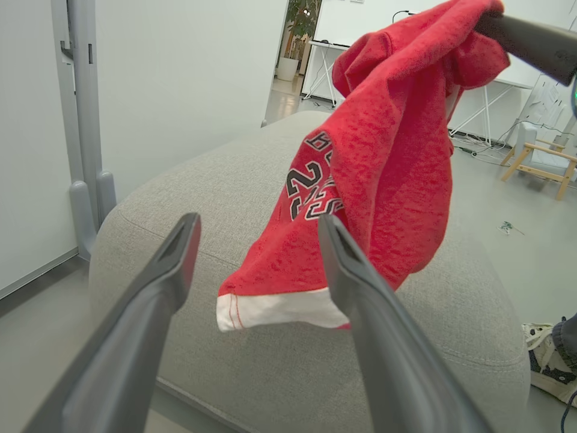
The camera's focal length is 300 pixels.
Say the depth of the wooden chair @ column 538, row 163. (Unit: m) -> About 2.138 meters.
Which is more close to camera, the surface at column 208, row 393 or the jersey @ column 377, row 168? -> The jersey @ column 377, row 168.
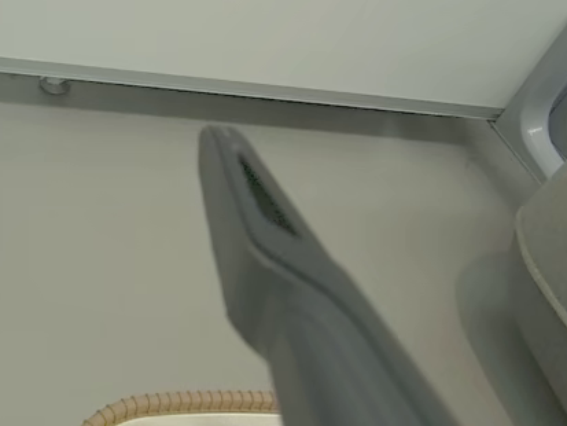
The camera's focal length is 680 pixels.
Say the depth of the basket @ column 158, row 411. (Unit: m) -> About 0.410 meters.
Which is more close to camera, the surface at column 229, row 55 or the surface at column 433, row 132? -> The surface at column 229, row 55.
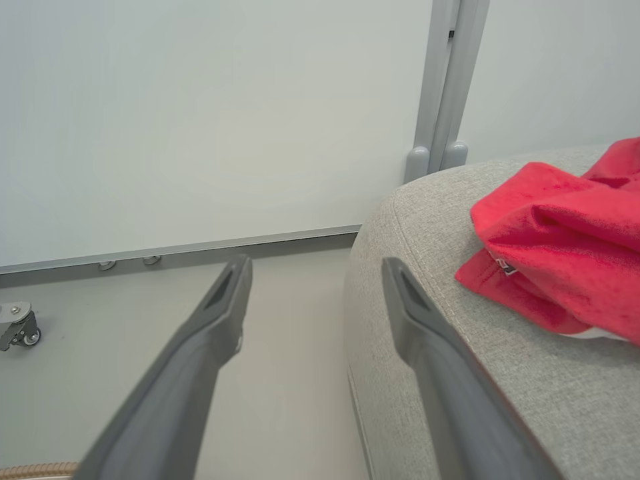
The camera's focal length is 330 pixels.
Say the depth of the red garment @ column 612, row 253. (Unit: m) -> About 0.138 meters.
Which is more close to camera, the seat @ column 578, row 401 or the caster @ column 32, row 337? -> The seat.
